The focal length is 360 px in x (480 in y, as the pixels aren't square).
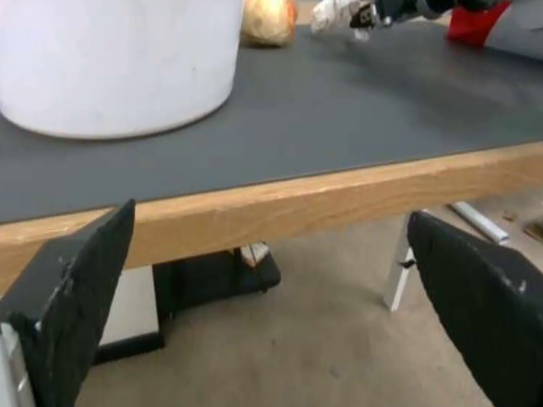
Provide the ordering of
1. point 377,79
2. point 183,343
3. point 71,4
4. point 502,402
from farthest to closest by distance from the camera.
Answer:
point 183,343 > point 377,79 > point 71,4 > point 502,402

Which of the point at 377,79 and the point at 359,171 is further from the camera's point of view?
the point at 377,79

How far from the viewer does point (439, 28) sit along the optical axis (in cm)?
63.4

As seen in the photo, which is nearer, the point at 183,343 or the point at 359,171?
the point at 359,171

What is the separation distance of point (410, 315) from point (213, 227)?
49.98 inches

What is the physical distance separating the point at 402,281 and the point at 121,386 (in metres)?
0.97

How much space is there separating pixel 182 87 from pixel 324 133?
8.9 cm

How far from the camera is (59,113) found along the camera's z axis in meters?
0.18

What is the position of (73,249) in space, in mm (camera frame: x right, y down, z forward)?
(-52, 9, 89)

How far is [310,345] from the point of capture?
1.15m

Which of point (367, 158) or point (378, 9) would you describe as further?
point (378, 9)

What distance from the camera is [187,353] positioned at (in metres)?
1.08

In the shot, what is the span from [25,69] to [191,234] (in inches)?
4.42

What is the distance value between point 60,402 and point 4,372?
19mm

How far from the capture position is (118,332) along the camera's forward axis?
3.453 ft

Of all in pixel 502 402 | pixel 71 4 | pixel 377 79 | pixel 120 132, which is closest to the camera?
pixel 502 402

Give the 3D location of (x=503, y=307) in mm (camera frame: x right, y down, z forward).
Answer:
(53, 18, 85)

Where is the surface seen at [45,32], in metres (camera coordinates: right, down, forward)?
(-0.109, -0.062, 0.165)

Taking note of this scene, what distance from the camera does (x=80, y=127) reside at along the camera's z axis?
0.19m

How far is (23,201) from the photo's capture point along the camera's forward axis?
0.468 ft

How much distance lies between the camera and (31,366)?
6.9cm

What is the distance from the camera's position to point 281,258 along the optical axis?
147.0 centimetres

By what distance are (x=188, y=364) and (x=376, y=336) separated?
2.015 ft
